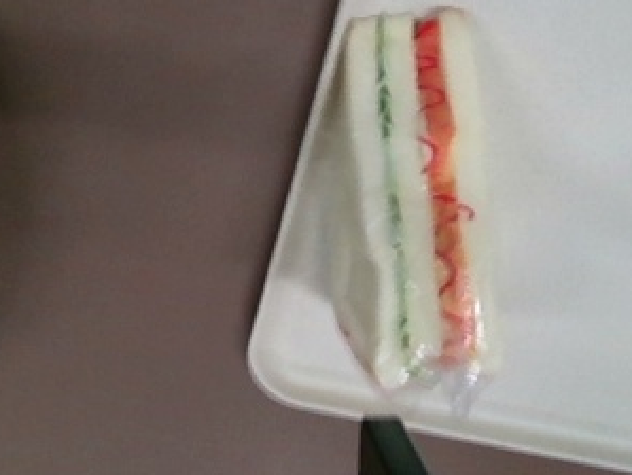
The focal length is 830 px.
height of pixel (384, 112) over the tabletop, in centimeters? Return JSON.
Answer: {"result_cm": 3.7}
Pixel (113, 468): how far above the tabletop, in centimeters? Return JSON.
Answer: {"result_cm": 0.0}
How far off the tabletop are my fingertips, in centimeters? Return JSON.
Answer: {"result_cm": 21.6}
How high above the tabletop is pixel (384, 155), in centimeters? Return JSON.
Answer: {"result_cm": 5.1}
